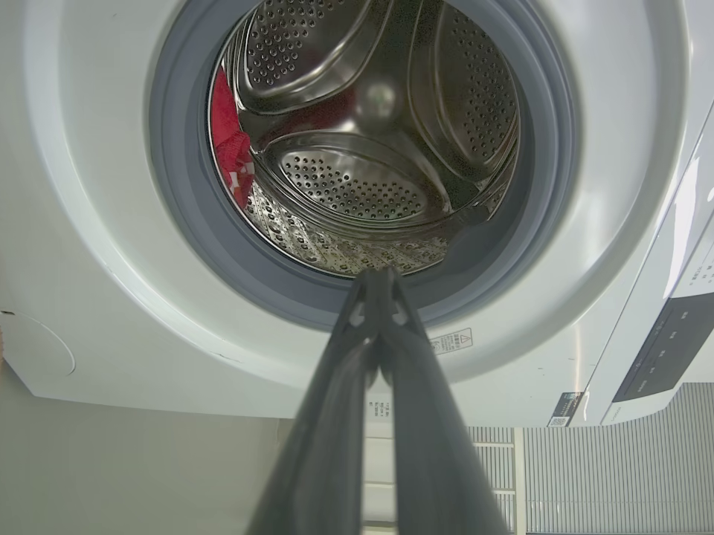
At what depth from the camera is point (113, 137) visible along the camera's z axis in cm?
31.1

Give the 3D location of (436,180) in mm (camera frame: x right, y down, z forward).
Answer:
(156, -170, 705)

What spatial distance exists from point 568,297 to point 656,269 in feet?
0.255

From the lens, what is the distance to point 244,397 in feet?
1.490

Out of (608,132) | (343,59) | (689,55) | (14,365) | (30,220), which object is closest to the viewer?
(689,55)

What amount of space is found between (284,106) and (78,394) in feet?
1.767

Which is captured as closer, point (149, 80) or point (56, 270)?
point (149, 80)

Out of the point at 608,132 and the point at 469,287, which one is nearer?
the point at 608,132

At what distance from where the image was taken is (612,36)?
22.9cm

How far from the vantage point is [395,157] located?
27.10 inches

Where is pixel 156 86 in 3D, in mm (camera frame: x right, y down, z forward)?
(-154, -139, 283)

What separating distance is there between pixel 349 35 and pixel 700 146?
0.515m

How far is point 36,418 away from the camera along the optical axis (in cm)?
55.2

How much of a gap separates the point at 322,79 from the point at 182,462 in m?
0.933

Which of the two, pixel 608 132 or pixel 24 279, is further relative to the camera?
pixel 24 279

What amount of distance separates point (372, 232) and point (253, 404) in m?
0.428

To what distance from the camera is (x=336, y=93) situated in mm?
630

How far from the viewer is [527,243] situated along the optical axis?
1.044 feet

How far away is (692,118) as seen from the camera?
234mm

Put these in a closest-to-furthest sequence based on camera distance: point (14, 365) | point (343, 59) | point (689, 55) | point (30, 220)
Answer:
point (689, 55) < point (30, 220) < point (14, 365) < point (343, 59)

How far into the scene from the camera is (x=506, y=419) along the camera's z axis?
0.432 meters

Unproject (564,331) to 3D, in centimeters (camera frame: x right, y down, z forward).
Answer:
(20.6, 6.3, 34.8)

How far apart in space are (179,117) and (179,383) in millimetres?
311
